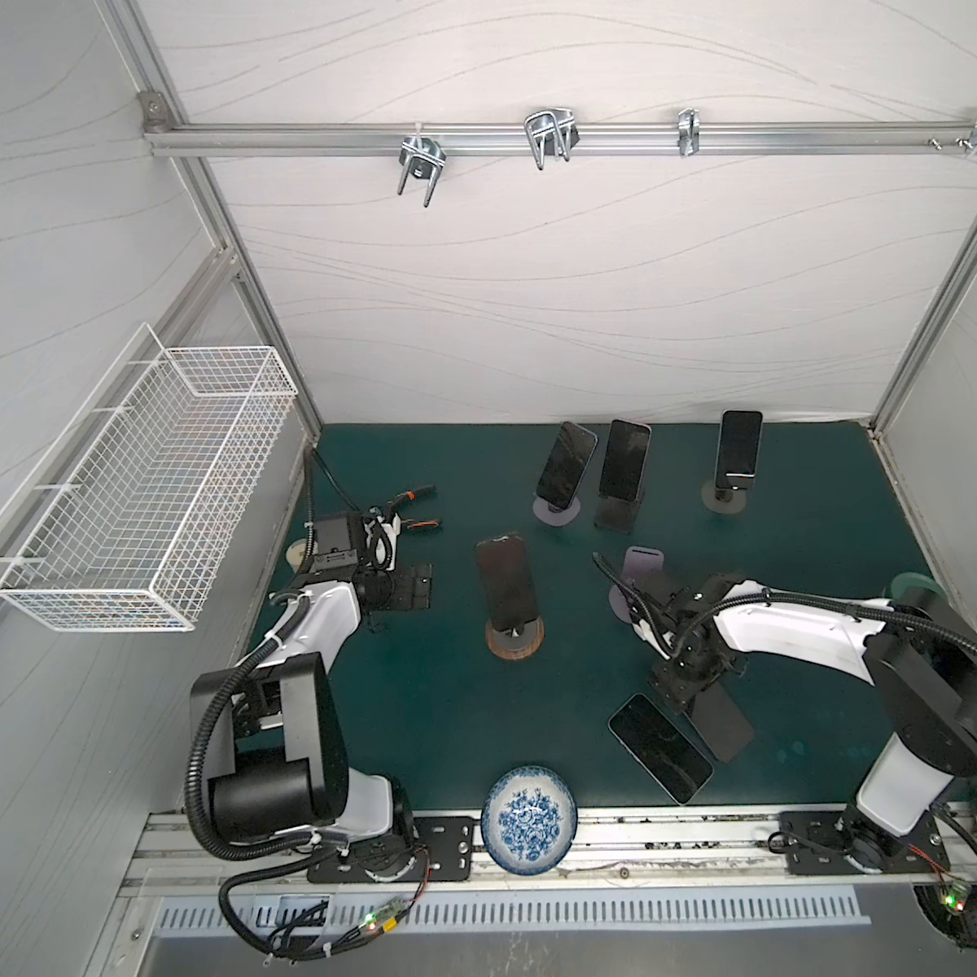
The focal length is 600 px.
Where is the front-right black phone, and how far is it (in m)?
(678, 766), 1.049 m
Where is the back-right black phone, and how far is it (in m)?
(741, 437), 1.053 m
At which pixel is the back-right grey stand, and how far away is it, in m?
(720, 500), 1.129 m
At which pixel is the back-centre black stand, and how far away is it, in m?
(616, 514), 1.111 m
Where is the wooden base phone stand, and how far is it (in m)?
(520, 643), 0.930 m
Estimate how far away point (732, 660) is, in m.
0.81
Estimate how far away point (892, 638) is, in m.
0.51
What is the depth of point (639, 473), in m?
1.03
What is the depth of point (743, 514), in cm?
111.5
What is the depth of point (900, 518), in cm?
110.6
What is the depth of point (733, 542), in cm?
113.9
